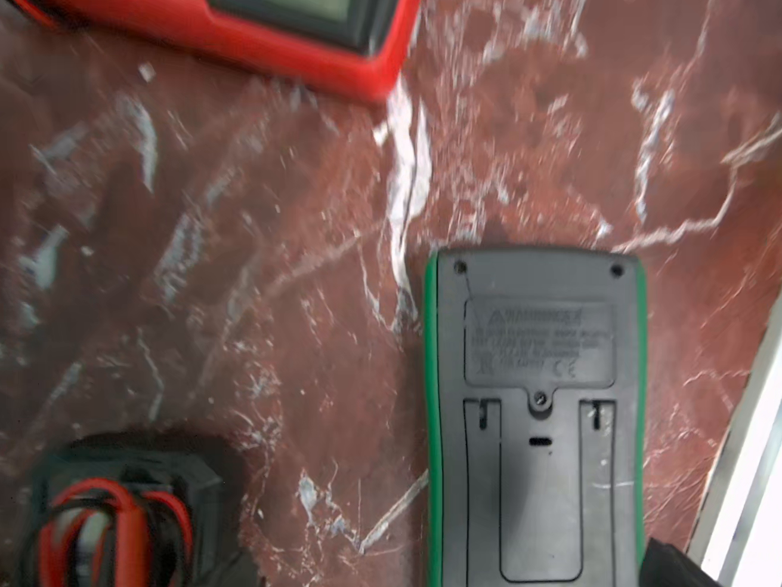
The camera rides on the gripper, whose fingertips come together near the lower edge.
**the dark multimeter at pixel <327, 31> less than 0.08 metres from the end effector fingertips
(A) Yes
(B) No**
(B)

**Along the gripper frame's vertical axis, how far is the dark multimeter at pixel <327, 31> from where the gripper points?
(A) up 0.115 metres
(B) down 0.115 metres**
(A)

